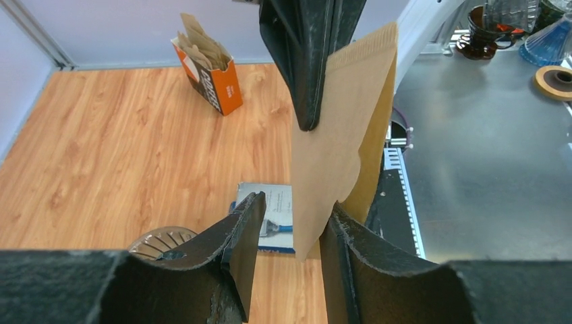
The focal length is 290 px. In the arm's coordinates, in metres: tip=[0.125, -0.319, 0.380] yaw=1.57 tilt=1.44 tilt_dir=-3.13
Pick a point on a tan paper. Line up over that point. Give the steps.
Tan paper: at (338, 150)
Where the gripper would land: (292, 217)
Gap right in the picture ≈ 0.025 m
Gap up in the picture ≈ 0.010 m
Picture right, in the arm's axes = (cos(yaw), sin(yaw)) = (cos(1.57), sin(1.57)) = (0.001, 1.000)
Picture up, in the arm's axes = (-sin(yaw), cos(yaw)) = (-1.000, 0.001)
Move = gap right × picture right + gap up × picture up = 0.025 × (0.001, 1.000) + 0.010 × (-1.000, 0.001) = (-0.010, 0.025) m
New position = tip + move = (0.125, -0.319) + (-0.010, 0.025) = (0.115, -0.294) m
Distance to move = √((-0.010)² + 0.025²) = 0.027 m
Lined up before the move (within 0.02 m)? 0.027 ≥ 0.02, so no
